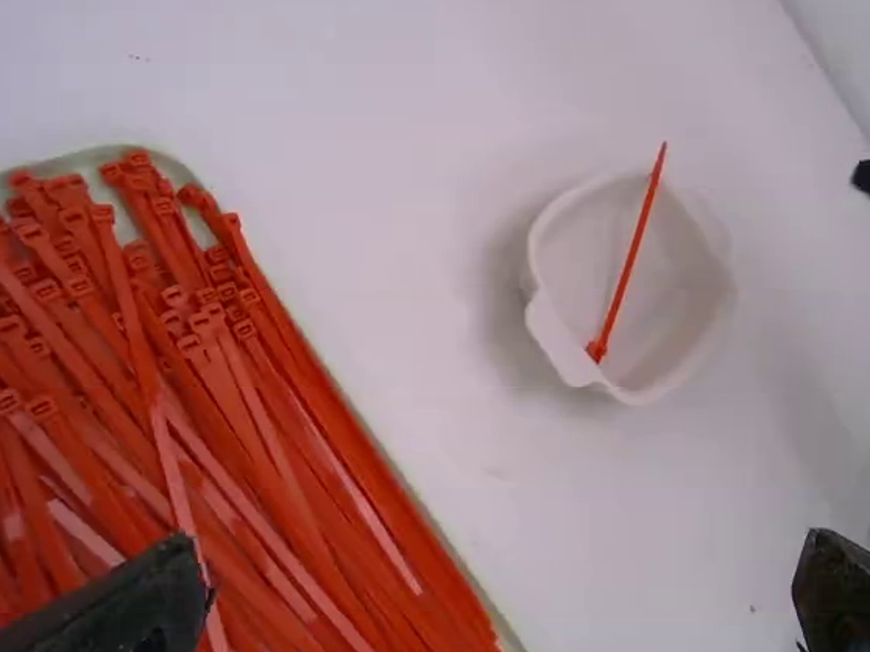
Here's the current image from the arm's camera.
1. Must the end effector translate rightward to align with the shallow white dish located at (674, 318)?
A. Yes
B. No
A.
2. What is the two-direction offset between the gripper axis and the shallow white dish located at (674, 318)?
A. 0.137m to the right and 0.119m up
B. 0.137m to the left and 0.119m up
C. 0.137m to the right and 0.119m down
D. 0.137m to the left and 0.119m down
C.
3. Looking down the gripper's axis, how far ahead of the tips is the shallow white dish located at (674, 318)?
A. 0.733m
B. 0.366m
B.
